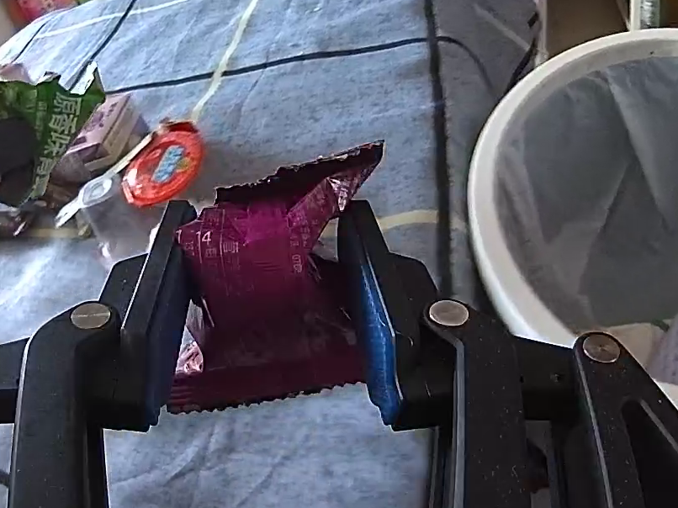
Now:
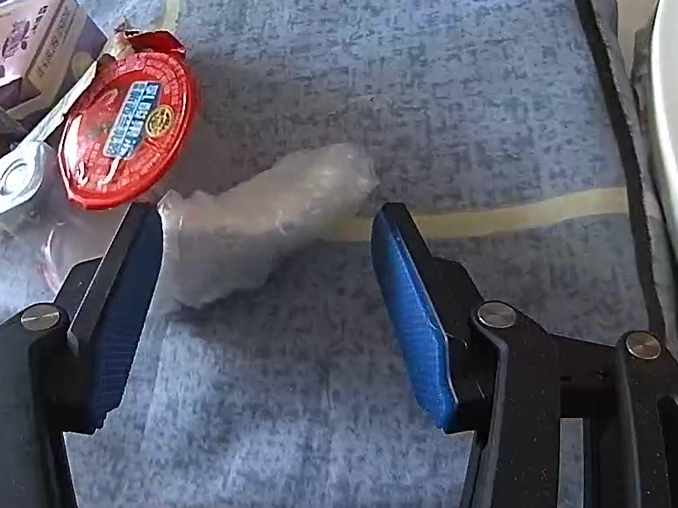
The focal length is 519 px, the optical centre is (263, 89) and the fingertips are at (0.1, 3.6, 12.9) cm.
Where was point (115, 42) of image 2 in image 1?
[159, 127]
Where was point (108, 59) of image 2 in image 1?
[155, 134]
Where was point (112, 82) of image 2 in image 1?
[157, 146]
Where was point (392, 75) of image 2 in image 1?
[314, 154]
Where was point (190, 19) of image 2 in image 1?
[206, 121]
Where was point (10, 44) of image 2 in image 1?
[90, 123]
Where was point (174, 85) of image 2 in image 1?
[193, 147]
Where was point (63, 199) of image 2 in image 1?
[122, 207]
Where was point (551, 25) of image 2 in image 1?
[413, 126]
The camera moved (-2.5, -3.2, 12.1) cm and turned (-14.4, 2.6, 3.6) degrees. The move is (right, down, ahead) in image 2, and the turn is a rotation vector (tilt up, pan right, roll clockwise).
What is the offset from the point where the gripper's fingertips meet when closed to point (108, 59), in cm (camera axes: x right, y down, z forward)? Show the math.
Match in image 1: (155, 134)
Lens distortion: small
Without the rotation = (155, 134) rotated by (14.4, -2.6, -3.6) degrees = (128, 10)
Disparity in y = 10 − 59 = -49 px
Pixels from centre = 10 − 89 = -79 px
Depth = (focal length × move down − pixels from centre × move ahead) / disparity = (519 × (-3.2) − (-79) × 12.1) / (-49) = (-1660.8 − (-955.9)) / (-49) = -704.9 / (-49) = 14.4 cm
Right of the camera = (x − centre x) × depth / focal length = (108 − 263) × 14.4 / 519 = -4.3 cm
Down from the camera = (y − centre y) × depth / focal length = (59 − 89) × 14.4 / 519 = -0.8 cm
From the fingertips = (right, down, depth) − fingertips = (-4.3, -0.8, 14.4) − (0.1, 3.6, 12.9) = (-4.4, -4.4, 1.5) cm
Between the fingers? no
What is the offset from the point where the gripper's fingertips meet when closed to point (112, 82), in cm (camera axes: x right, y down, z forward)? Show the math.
Match in image 1: (157, 146)
Lens distortion: small
Without the rotation = (157, 146) rotated by (14.4, -2.6, -3.6) degrees = (132, 22)
Disparity in y = 22 − 82 = -60 px
Pixels from centre = 22 − 89 = -67 px
Depth = (focal length × move down − pixels from centre × move ahead) / disparity = (519 × (-3.2) − (-67) × 12.1) / (-60) = (-1660.8 − (-810.7)) / (-60) = -850.1 / (-60) = 14.2 cm
Right of the camera ≈ -4.3 cm
Down from the camera ≈ -0.2 cm
From the fingertips = (right, down, depth) − fingertips = (-4.3, -0.2, 14.2) − (0.1, 3.6, 12.9) = (-4.4, -3.8, 1.3) cm
Between the fingers? no
